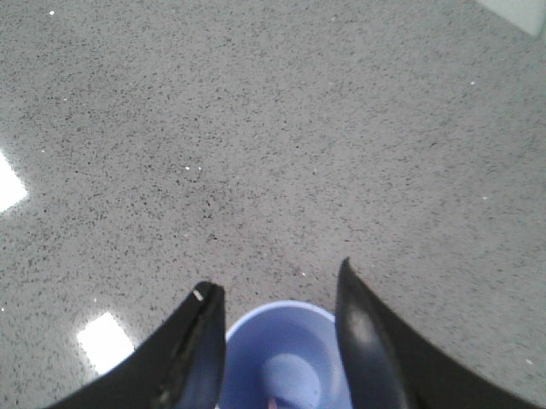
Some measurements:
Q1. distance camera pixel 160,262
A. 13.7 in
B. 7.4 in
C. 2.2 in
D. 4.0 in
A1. A

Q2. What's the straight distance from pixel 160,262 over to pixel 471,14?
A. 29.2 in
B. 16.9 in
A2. B

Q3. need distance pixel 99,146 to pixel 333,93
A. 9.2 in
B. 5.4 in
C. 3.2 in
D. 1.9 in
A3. A

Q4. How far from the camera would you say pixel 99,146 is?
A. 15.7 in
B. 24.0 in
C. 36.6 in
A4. A

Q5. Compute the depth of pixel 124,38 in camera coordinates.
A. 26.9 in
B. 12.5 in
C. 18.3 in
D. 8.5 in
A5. C

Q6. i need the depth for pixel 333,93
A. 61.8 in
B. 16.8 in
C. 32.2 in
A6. B

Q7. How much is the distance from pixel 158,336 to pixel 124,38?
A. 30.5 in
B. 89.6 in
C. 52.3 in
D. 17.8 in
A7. D

